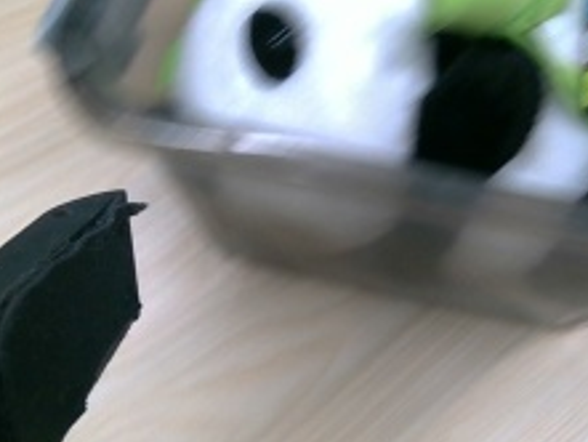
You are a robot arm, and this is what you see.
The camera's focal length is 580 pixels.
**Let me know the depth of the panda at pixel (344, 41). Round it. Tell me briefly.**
Measured from the camera, the panda at pixel (344, 41) is 18 cm away.

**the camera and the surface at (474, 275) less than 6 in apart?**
no

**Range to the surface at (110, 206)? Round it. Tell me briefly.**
The surface at (110, 206) is at a depth of 9 cm.

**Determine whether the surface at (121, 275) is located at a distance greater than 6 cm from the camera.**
yes

